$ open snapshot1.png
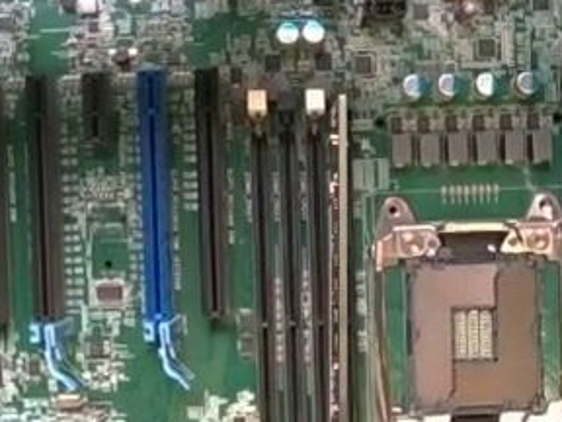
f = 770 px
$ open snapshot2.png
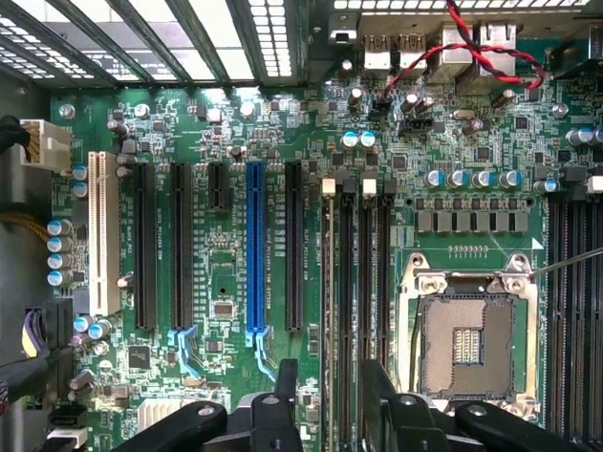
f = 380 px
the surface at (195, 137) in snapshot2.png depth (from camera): 20.8 cm
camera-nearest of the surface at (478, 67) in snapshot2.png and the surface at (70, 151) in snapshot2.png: the surface at (478, 67) in snapshot2.png
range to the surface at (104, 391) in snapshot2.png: 20.9 cm
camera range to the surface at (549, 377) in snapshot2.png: 20.6 cm
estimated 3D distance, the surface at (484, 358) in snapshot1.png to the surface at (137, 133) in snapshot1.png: 15.4 cm
